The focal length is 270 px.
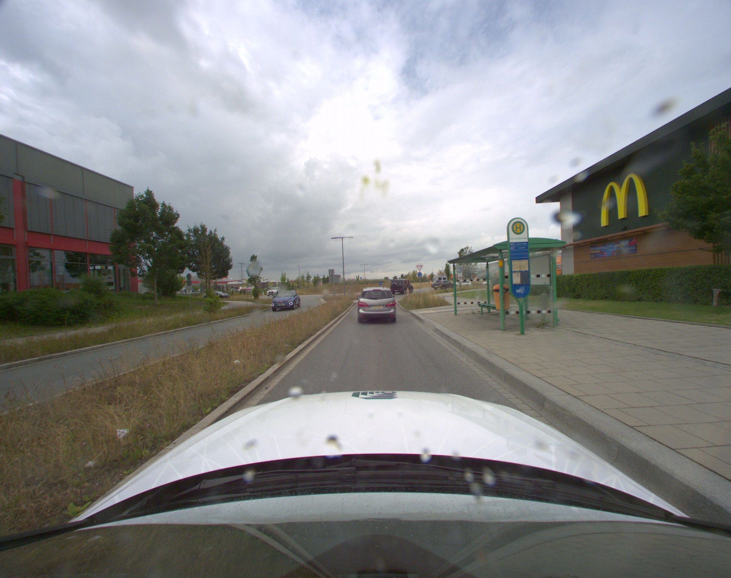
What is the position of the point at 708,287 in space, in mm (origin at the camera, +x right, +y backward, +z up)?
(11649, -9433, 3)

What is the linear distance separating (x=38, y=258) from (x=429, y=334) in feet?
108

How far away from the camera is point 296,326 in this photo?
9.31 metres

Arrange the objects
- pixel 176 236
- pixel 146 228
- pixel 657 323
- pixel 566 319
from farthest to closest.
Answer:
pixel 176 236, pixel 146 228, pixel 566 319, pixel 657 323

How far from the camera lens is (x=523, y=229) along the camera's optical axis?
22.9 feet

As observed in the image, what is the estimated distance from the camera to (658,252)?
1680 cm

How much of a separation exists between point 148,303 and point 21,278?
23.1 ft

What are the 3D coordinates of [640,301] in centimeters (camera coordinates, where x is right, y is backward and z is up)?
(1128, -1143, -60)

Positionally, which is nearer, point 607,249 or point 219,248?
point 607,249

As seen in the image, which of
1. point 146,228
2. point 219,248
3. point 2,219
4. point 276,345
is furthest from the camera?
point 219,248

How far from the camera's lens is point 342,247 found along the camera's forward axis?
3151 cm

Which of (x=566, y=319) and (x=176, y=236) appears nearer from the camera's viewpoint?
(x=566, y=319)

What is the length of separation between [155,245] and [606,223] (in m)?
34.3

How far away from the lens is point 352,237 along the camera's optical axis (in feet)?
103

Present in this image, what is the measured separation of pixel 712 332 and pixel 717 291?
570cm

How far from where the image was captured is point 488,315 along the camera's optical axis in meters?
11.0

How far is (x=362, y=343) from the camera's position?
762 centimetres

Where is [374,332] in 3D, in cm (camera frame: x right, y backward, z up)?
(14, -961, -156)

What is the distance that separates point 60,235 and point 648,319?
1384 inches

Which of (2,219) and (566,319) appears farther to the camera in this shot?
(2,219)

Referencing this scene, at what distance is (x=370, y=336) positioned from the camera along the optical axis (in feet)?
28.4

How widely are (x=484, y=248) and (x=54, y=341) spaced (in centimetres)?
1313

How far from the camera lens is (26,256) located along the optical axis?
19.3 m
